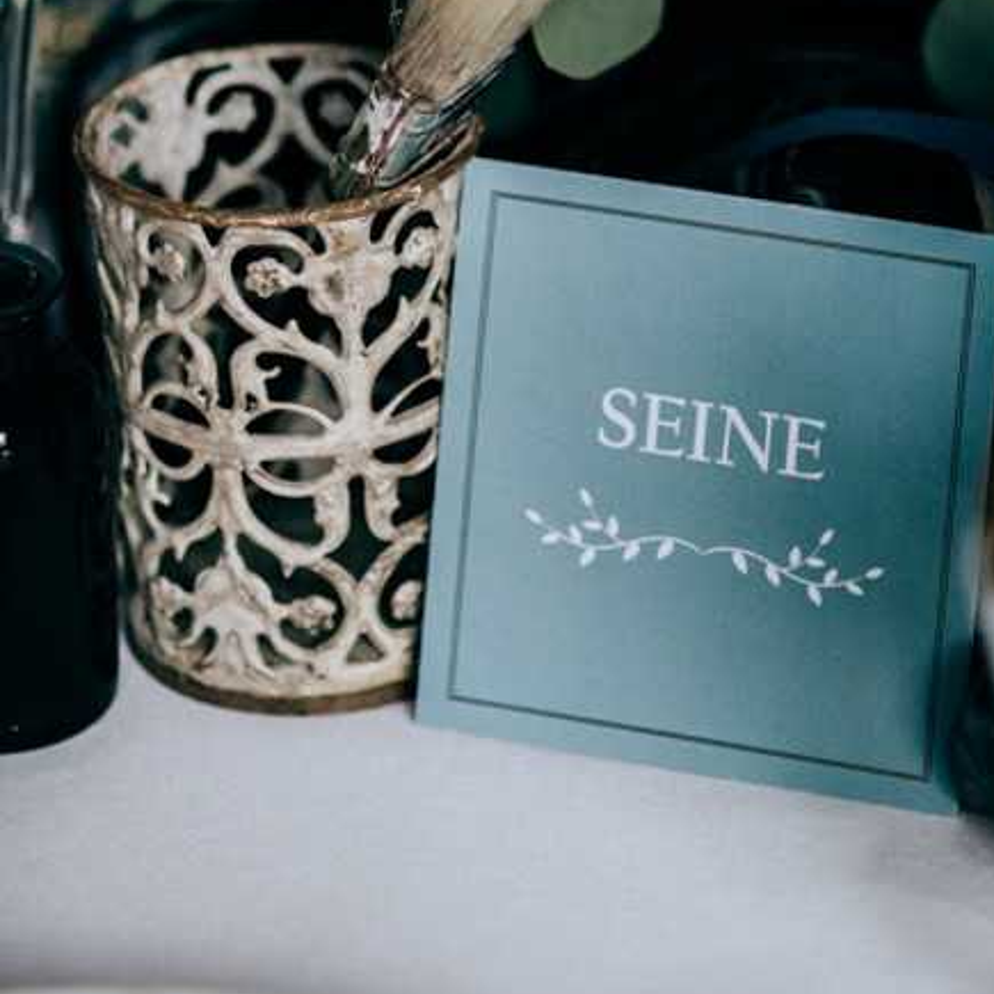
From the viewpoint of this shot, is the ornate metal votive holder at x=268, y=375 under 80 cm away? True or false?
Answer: true
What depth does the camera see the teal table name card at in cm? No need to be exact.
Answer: 53
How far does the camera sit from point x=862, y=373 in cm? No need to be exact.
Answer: 52
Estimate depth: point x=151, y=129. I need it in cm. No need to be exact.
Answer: 57
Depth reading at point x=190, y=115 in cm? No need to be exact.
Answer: 57
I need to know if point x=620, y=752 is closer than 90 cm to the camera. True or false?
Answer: true
